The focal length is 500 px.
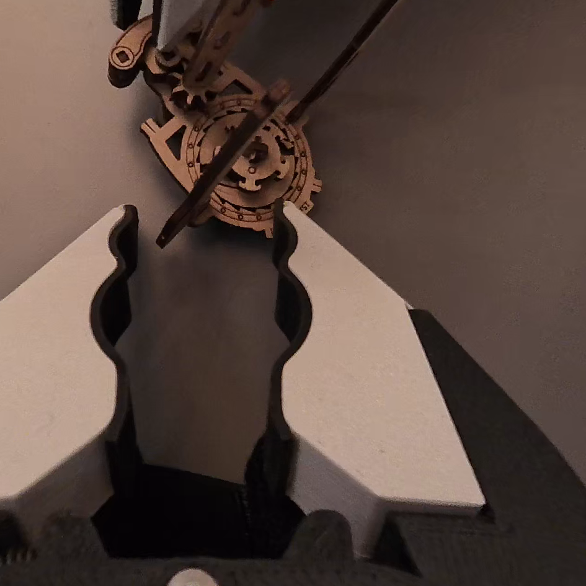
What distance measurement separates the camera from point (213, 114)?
14.7 cm

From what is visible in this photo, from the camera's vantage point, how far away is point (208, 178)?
0.122 meters

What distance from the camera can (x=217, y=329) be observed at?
158mm

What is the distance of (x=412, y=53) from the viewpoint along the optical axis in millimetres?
189

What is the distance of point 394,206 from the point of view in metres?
0.179
